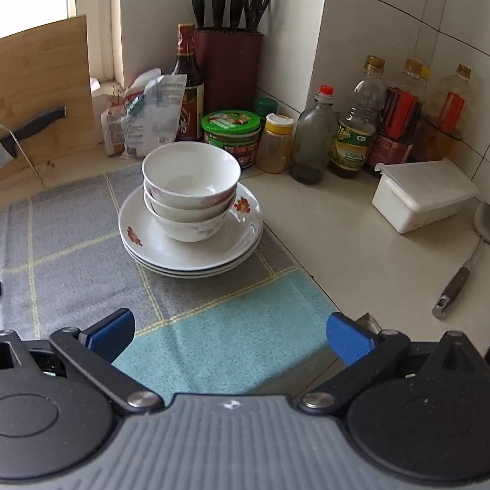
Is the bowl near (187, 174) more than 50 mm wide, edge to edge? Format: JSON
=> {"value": true}
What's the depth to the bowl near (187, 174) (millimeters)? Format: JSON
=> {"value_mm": 361}
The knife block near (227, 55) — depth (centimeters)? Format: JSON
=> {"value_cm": 46.2}
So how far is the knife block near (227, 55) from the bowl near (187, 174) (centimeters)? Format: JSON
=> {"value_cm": 27.8}
